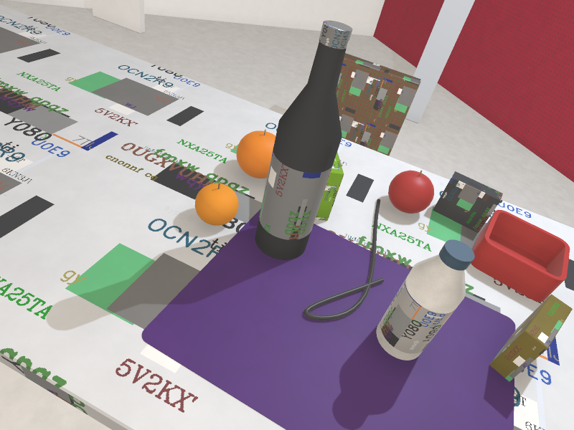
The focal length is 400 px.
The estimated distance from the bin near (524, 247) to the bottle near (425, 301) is 38 cm.
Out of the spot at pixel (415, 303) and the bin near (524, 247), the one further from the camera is the bin near (524, 247).
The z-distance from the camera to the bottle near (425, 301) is 41 cm.
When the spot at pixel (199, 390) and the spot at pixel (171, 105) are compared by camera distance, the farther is the spot at pixel (171, 105).
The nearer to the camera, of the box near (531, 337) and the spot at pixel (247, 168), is the box near (531, 337).
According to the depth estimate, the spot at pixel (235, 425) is 38 cm from the camera.
